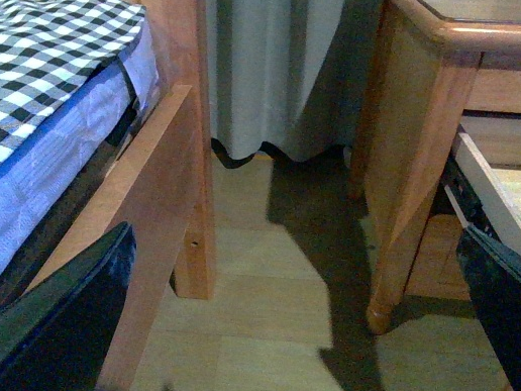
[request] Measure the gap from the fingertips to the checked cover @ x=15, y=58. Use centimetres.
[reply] about 25.4 centimetres
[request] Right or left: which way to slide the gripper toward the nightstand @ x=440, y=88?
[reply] right
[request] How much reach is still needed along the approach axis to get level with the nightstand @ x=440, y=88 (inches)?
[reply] about 12.0 inches
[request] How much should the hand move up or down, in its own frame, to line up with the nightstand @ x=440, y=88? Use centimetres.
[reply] down: 7.4 centimetres
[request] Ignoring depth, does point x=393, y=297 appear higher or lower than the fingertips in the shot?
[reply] lower
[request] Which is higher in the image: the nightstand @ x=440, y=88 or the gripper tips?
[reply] the nightstand @ x=440, y=88
